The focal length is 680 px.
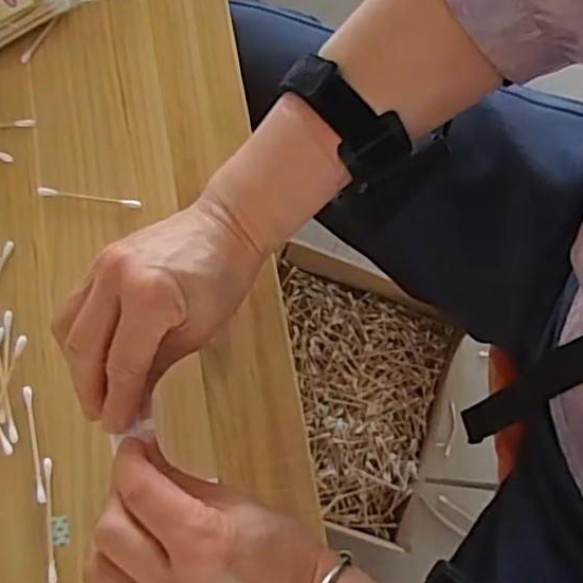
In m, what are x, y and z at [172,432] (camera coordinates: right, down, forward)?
(-0.075, 0.089, 0.433)

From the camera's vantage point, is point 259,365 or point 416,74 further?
point 259,365

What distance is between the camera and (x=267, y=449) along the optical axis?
1.424 ft

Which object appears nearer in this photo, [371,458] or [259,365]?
[259,365]

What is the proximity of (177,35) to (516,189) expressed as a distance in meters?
0.27

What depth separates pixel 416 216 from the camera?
45.2 centimetres

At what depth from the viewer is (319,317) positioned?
3.055 ft

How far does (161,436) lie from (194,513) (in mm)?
133

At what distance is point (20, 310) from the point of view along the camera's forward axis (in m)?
0.45

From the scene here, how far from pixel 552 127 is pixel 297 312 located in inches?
20.70

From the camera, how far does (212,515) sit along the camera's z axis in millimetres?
308

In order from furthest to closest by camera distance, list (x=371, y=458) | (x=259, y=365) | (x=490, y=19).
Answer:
(x=371, y=458)
(x=259, y=365)
(x=490, y=19)

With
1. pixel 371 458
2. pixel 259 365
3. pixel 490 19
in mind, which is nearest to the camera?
pixel 490 19

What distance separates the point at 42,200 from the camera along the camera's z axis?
0.47 meters

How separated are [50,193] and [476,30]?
0.30 m

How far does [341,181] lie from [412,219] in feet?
0.37

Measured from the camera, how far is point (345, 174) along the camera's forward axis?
0.36m

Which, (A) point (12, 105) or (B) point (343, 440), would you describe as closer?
(A) point (12, 105)

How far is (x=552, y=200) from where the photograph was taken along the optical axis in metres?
0.43

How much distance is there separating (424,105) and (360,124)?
34mm

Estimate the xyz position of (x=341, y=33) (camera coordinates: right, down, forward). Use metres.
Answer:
(0.025, -0.132, 0.346)

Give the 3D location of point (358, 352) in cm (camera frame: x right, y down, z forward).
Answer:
(8.9, 8.1, 92.3)

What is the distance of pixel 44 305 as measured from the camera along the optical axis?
44.5 cm
